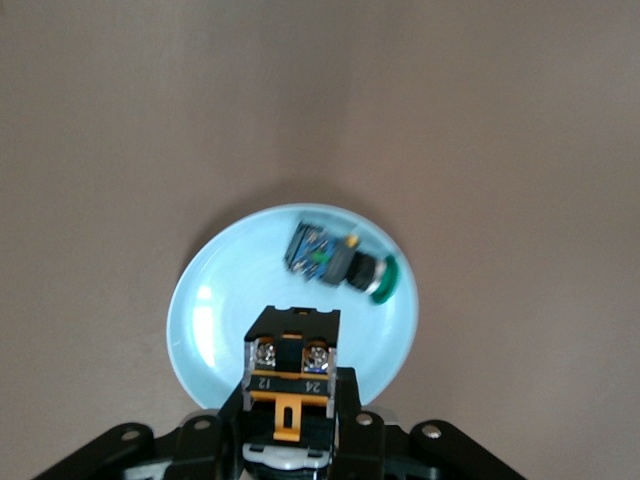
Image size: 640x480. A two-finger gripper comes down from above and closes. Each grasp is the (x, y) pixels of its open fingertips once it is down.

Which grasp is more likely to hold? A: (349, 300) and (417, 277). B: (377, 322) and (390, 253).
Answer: A

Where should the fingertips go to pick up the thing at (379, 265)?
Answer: [[278, 278], [379, 212]]

